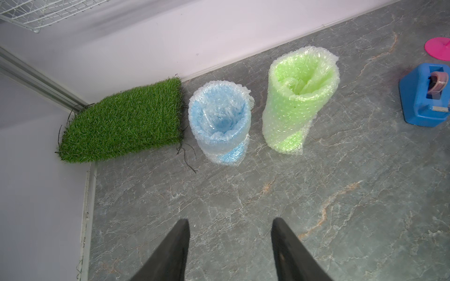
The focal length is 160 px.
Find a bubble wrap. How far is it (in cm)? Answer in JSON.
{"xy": [303, 73], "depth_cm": 24.9}
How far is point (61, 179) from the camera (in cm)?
40.7
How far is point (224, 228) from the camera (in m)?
0.32
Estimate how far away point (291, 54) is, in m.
0.24
